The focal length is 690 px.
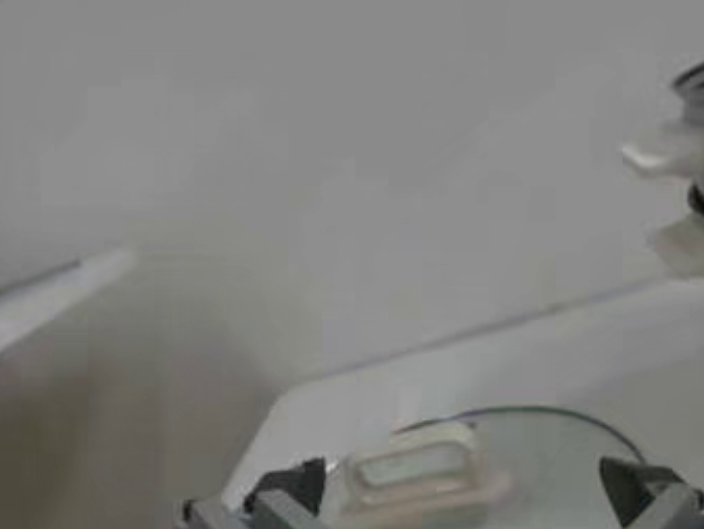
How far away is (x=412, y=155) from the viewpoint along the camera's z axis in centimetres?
69.9

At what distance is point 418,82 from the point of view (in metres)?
0.680

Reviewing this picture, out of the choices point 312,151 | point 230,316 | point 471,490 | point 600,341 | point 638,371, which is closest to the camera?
point 471,490

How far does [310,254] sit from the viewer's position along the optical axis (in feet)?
2.443

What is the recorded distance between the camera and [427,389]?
643 millimetres

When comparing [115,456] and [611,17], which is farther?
[115,456]

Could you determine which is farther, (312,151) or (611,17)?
(312,151)

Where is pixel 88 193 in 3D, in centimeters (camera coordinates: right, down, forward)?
(-27.6, -7.4, 76.7)

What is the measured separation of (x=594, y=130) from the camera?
2.175ft

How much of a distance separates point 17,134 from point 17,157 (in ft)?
0.079

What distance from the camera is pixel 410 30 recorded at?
26.35 inches

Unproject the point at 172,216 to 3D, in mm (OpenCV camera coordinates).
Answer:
(-188, -50, 758)

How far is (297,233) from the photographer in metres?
0.740

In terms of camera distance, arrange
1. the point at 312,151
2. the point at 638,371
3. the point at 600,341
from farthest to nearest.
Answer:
the point at 312,151, the point at 600,341, the point at 638,371

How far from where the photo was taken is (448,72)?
0.673 meters

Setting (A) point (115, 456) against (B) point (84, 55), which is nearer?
(B) point (84, 55)

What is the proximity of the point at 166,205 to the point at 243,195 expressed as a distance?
85 mm

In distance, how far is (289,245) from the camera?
746 millimetres

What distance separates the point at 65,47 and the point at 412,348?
466mm

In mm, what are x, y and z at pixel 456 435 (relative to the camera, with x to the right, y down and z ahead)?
(63, 103, 403)

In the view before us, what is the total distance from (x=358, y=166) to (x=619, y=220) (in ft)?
0.895

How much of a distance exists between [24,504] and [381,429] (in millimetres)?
551

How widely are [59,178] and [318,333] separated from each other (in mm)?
317
